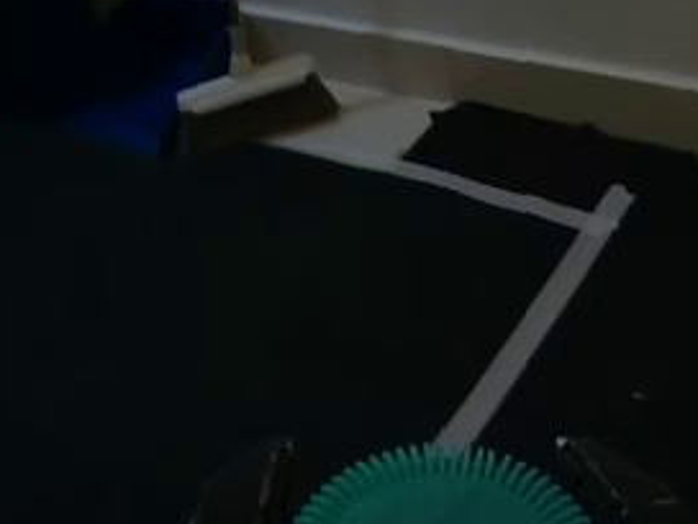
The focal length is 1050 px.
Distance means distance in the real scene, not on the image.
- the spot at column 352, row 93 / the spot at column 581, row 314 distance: 0.61 m
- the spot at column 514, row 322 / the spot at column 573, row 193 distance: 0.24 m
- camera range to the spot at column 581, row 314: 1.22 m
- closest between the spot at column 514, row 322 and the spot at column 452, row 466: the spot at column 452, row 466
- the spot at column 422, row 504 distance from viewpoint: 0.08 m
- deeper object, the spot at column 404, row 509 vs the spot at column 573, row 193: the spot at column 573, row 193
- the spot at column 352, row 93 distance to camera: 1.66 m
